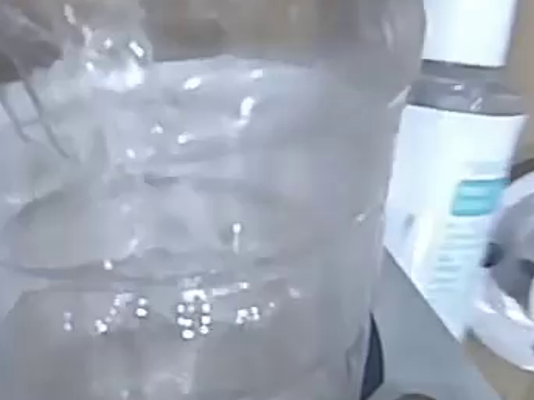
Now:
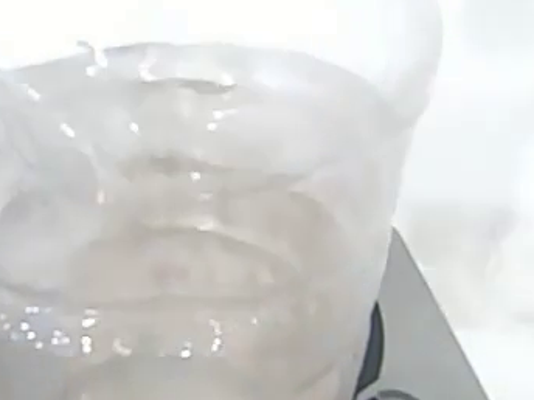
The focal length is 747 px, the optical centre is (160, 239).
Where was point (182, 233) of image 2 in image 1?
moved
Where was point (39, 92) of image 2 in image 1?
moved
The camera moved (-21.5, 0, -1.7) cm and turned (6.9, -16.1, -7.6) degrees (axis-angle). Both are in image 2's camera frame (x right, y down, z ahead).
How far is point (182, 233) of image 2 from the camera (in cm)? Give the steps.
In image 1: it moved, so can't triangulate
Depth ≈ 7.6 cm
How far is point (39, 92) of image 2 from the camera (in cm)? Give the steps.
In image 1: it moved, so can't triangulate
Depth ≈ 7.3 cm
